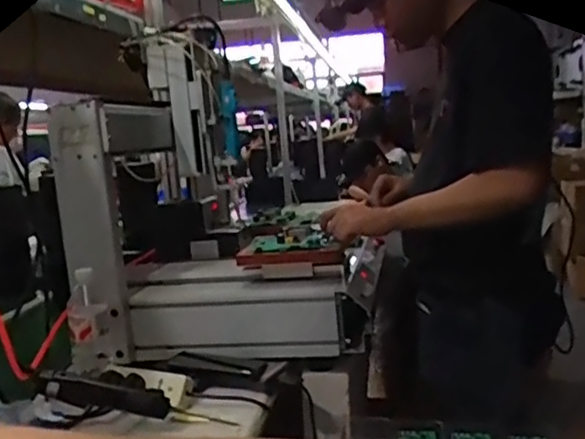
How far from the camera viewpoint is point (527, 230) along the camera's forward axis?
3.713 ft

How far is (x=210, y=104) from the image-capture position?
4.256 ft

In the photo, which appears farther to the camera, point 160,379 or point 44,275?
point 44,275

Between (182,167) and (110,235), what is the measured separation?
0.309 m

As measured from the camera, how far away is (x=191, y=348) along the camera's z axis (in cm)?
111.7

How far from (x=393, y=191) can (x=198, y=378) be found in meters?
0.528

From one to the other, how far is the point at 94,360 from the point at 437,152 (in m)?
0.737

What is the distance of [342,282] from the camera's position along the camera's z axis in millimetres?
1156

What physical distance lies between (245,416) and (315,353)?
7.42 inches

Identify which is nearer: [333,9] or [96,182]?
[96,182]

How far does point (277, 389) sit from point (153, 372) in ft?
0.699

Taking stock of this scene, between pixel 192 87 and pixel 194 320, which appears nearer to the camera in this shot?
pixel 194 320

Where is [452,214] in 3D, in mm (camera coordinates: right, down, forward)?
(270, -8, 1037)

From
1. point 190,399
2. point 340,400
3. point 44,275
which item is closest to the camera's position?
point 190,399

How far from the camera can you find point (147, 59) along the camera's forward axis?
1283 mm

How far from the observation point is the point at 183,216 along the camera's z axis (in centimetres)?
137.3

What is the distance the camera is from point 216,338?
3.657ft

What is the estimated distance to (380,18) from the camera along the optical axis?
1116 millimetres

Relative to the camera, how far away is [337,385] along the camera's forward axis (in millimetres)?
1103

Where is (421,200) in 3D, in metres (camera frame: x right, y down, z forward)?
(0.218, -0.032, 1.037)

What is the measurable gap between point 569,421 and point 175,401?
3.241 feet

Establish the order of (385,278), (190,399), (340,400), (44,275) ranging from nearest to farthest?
(190,399), (340,400), (385,278), (44,275)

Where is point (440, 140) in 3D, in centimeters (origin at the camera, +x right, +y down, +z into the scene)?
(27.3, -14.6, 113.8)
